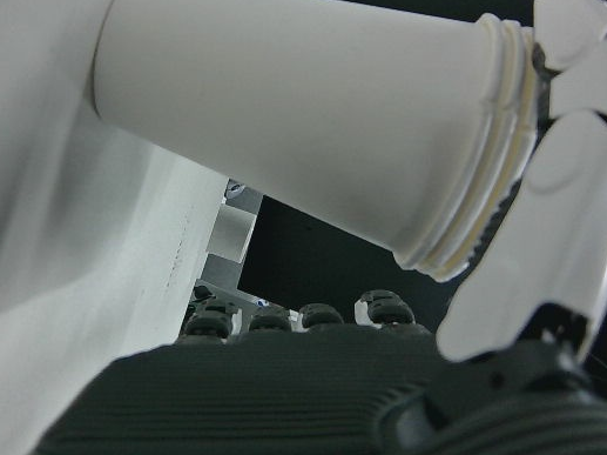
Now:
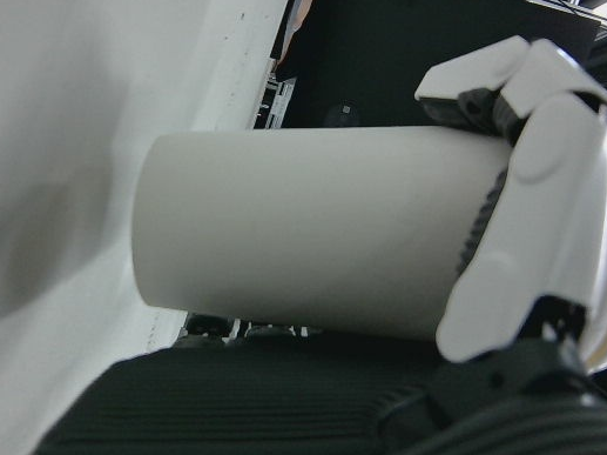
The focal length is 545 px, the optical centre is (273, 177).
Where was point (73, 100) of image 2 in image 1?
out of view
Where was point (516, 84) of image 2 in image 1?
moved
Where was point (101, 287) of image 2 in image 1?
[138, 166]
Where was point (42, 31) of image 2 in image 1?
out of view
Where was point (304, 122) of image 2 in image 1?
hidden
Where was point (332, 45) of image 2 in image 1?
out of view
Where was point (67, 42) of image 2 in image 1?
out of view
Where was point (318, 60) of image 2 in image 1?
hidden
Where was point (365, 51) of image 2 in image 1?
out of view
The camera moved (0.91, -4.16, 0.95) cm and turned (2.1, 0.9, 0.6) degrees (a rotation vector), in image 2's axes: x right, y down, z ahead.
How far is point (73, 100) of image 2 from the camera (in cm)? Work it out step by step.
In image 1: out of view, so can't triangulate
Estimated depth ≈ 14.8 cm
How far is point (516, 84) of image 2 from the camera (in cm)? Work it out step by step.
In image 1: it moved, so can't triangulate
Estimated depth ≈ 10.6 cm
